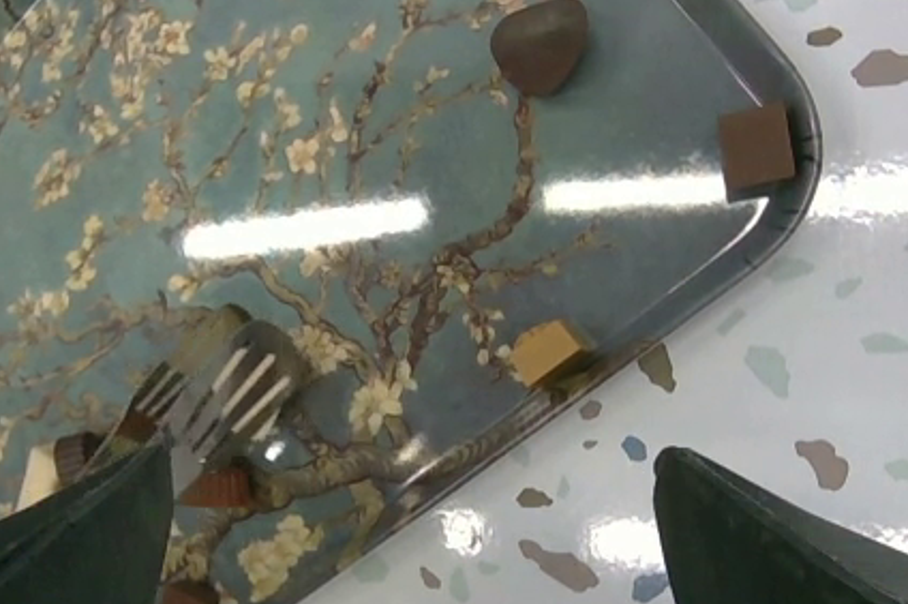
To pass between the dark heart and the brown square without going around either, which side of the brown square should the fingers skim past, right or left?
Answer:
Left.
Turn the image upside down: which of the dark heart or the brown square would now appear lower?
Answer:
The dark heart.
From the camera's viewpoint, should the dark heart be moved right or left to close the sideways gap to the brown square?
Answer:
Right.
